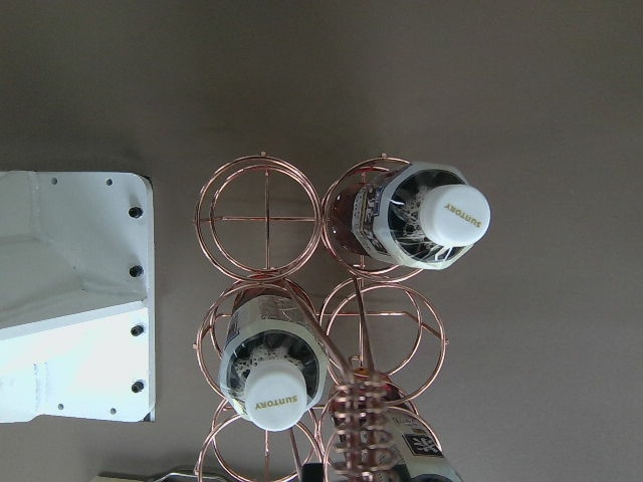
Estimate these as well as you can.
Operator: The spot at (x=543, y=180) to the spot at (x=555, y=371), how far? Measure in mm.
Robot: 183 mm
Operator: The spot at (x=555, y=371) is how far from the camera? Measure in mm.
Robot: 448 mm
Operator: The spot at (x=543, y=180) is how far from the camera? Measure in mm.
Robot: 433 mm
